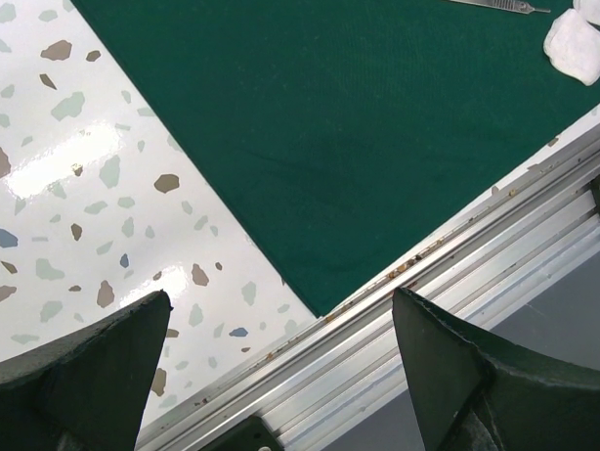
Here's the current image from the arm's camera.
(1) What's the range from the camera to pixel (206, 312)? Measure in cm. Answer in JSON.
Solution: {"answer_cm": 32}
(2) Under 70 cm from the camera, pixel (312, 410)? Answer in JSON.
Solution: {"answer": true}
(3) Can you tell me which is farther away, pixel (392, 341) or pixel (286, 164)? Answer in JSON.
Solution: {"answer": "pixel (392, 341)"}
